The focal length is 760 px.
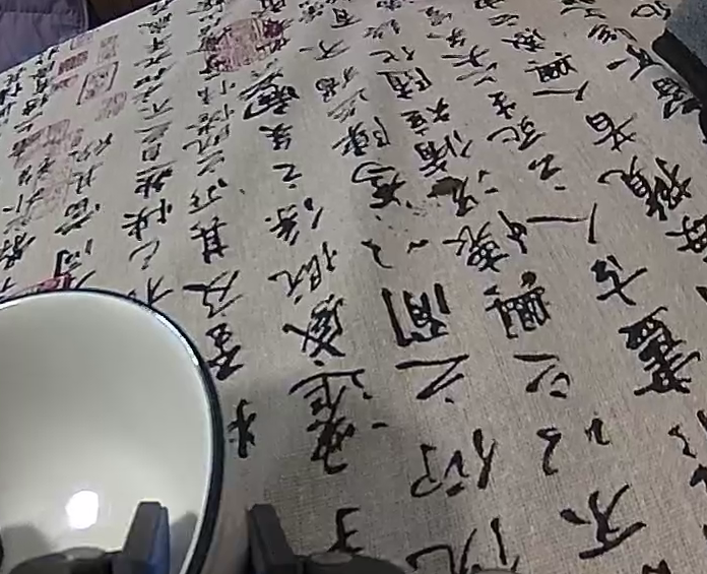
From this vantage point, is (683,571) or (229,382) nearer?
(683,571)

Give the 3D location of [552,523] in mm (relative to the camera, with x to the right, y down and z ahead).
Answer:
(44, 50, 155)

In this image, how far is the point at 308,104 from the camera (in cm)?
31.7

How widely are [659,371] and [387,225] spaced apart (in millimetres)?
99

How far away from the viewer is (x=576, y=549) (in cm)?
14.9

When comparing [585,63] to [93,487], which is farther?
[585,63]

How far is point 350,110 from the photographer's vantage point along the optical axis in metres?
0.295

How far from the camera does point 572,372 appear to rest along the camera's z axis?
182mm

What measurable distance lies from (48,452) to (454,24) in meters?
0.264

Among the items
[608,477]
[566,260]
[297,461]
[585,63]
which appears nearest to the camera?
[608,477]

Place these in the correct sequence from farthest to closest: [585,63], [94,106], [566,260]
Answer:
[94,106], [585,63], [566,260]

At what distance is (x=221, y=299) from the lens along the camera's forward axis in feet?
0.780

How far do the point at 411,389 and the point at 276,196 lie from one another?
108 mm

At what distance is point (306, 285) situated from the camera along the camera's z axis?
0.231 metres

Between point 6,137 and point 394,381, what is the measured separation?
1.043 feet

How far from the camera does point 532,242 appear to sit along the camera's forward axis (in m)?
0.218

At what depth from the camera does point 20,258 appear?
11.66 inches

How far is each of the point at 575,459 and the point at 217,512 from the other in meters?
0.093

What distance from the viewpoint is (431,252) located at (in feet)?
0.744

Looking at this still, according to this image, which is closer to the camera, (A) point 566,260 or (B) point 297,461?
(B) point 297,461

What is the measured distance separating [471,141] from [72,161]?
0.199 meters

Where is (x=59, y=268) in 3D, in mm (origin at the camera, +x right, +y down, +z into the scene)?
(-114, -8, 281)

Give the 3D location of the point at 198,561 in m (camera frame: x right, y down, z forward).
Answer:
(-0.021, 0.038, 0.099)
